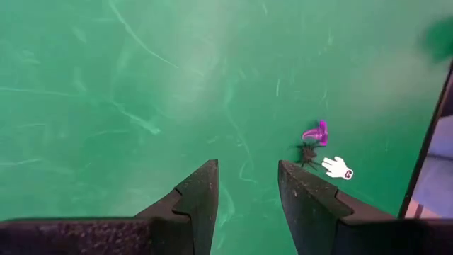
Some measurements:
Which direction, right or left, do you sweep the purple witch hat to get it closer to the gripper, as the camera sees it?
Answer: left
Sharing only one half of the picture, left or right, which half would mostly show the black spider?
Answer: right
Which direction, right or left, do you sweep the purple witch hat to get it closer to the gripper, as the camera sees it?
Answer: left
